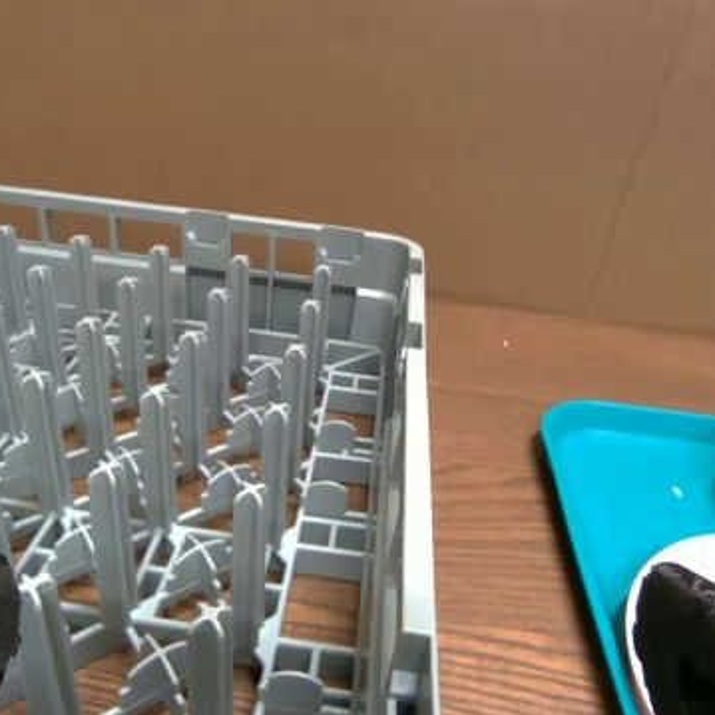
### Is the teal tray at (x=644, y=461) still farther away than 20 cm along the line the tool tip is pointing? Format: JSON
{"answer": true}

### so is the teal tray left of the tool tip or what
Format: JSON
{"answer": false}

